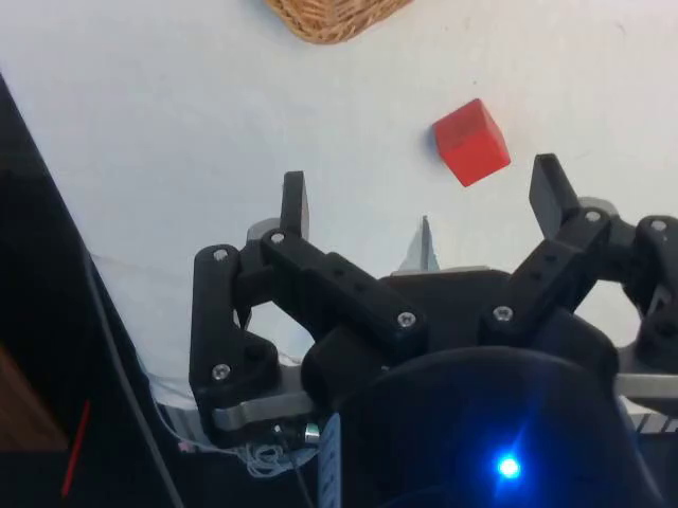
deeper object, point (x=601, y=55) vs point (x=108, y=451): point (x=108, y=451)
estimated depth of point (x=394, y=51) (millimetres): 564
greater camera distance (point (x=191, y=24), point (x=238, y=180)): point (x=238, y=180)
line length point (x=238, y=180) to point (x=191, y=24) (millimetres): 167
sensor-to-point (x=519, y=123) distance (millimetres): 619
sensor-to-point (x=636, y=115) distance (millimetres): 614
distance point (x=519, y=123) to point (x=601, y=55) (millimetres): 90
